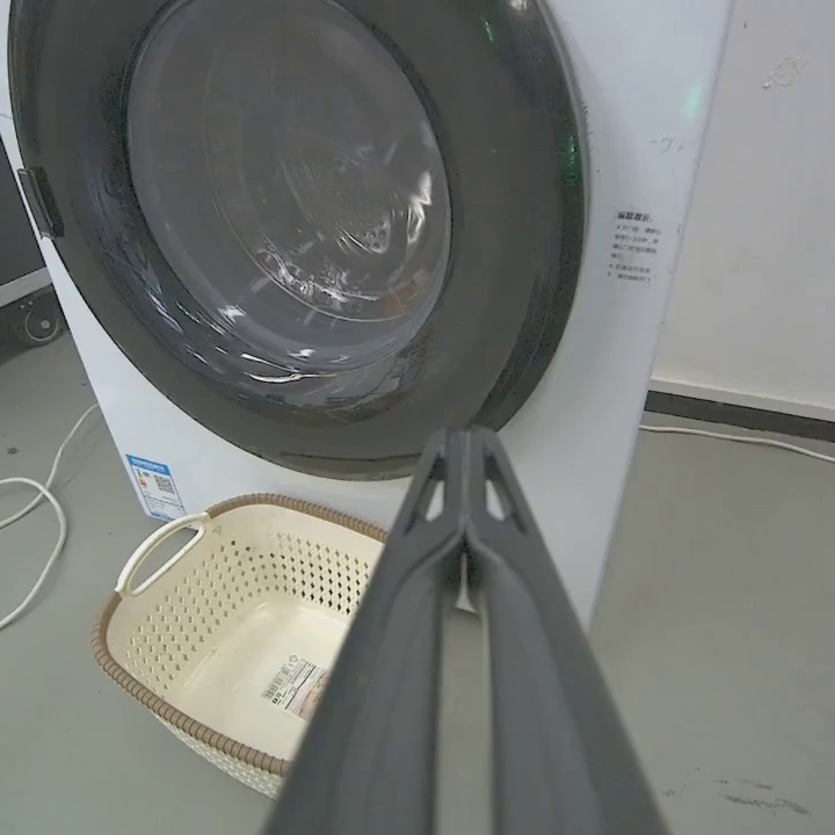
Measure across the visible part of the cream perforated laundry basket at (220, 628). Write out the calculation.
Physical size ≈ 26.3 cm
Endpoints: (175, 734), (278, 495)
Apparent size = √((278 − 175)² + (734 − 495)²) = 260 px
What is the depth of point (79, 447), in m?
0.988
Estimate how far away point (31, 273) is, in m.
1.195
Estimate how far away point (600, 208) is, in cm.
37.9
